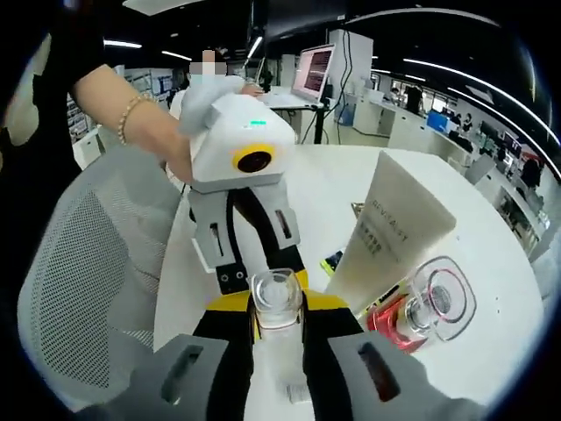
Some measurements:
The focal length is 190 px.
Who's farther from the camera here, pixel x=326, y=196 or pixel x=297, y=309? -> pixel x=326, y=196
Report the point-to-point distance between pixel x=326, y=196 and pixel x=322, y=128. [centimetres] -> approximately 54.5cm
Who is nearer to the camera, pixel x=412, y=281 or pixel x=175, y=78? -> pixel x=412, y=281
Depth of pixel x=322, y=128 from the viewer (centimetres)? -> approximately 77.7cm
Camera distance of pixel x=389, y=260 (centimetres)? -> approximately 8.5cm
camera to pixel x=435, y=209 distance pls
[centimetres] -> approximately 5.9cm
Estimate the true distance between pixel x=297, y=309 and pixel x=175, y=78. [centimetres] -> approximately 656.2cm
